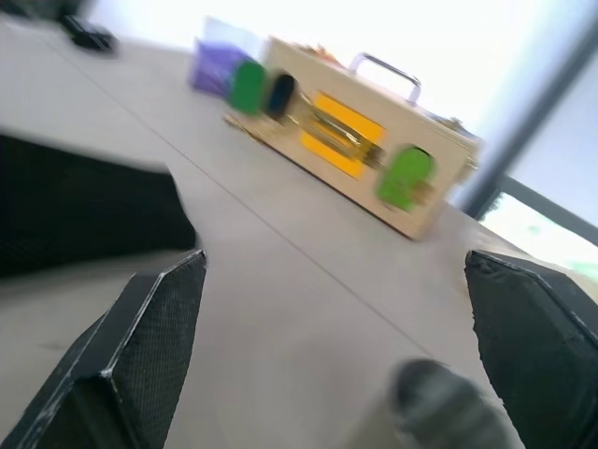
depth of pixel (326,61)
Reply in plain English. It's about 19.4 inches away.
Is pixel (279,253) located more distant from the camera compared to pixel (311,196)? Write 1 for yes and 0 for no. 0
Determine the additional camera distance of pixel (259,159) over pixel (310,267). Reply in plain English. Estimated 6.0 inches.
